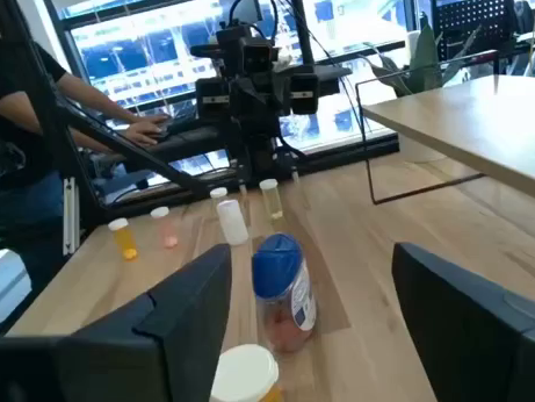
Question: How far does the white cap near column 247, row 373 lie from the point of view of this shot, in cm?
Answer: Around 23.5 cm

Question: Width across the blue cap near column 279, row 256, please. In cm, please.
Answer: Around 4.0 cm

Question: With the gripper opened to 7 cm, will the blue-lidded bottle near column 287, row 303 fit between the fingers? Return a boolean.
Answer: True

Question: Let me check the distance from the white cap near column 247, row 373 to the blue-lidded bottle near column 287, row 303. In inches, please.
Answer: Around 3.3 in

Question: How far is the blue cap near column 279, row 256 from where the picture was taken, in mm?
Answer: Around 312 mm

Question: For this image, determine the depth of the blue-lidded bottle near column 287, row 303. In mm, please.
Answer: Around 311 mm

